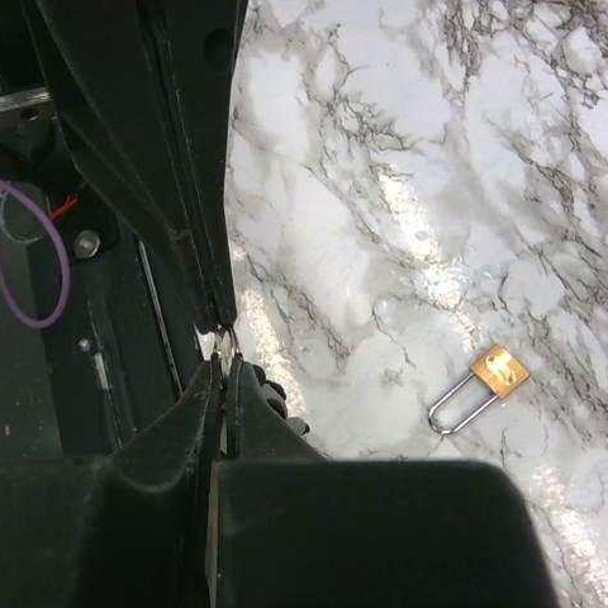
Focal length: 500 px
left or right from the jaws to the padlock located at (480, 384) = Right.
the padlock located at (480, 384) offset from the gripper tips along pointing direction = 10 cm.
